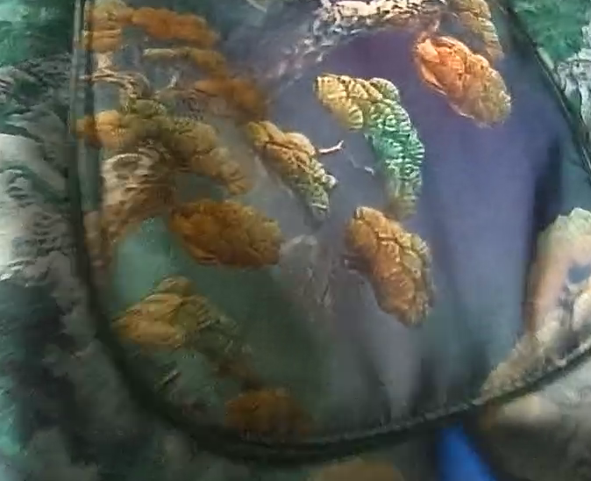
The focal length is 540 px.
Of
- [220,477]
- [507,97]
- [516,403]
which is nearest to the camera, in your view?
[220,477]

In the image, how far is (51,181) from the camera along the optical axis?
0.090m

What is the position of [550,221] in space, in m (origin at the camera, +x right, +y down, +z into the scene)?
(0.063, -0.006, 0.124)

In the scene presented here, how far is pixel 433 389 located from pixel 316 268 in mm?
33

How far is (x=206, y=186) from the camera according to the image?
0.103 meters

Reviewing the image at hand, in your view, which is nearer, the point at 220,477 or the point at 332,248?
the point at 220,477

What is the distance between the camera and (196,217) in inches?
3.90

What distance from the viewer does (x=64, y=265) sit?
85 millimetres

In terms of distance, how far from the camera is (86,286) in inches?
3.37

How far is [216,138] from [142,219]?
2.5 centimetres

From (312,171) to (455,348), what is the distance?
0.047 metres

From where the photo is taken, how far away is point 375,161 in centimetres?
11.8

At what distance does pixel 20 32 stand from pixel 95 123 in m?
0.036

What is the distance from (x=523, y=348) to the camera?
10.8 cm

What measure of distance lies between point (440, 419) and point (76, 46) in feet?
0.361

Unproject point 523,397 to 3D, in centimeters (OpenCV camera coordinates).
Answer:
(4.9, 3.2, 10.5)

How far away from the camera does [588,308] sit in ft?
0.381

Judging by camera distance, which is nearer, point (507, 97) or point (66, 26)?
point (66, 26)

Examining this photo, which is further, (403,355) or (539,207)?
(539,207)

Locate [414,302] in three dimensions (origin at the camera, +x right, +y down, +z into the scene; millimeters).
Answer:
(24, 12, 106)

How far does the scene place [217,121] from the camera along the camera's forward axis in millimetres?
110

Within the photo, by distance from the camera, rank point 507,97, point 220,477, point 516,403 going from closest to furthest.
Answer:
point 220,477 < point 516,403 < point 507,97

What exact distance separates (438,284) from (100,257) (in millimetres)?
66
